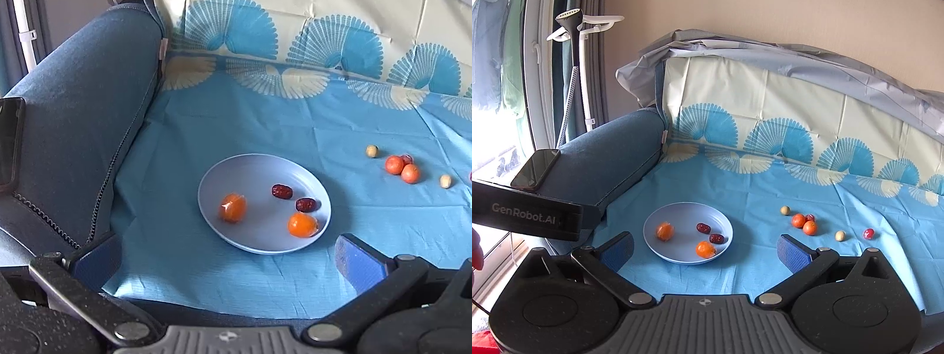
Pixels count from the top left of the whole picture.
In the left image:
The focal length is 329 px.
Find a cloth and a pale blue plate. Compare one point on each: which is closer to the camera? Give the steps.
Cloth: at (284, 127), depth ≈ 66.1 cm
Pale blue plate: at (227, 171), depth ≈ 51.9 cm
Depths: 51.9 < 66.1
Answer: pale blue plate
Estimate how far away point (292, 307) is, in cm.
36.5
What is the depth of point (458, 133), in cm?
68.0
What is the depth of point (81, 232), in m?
0.341
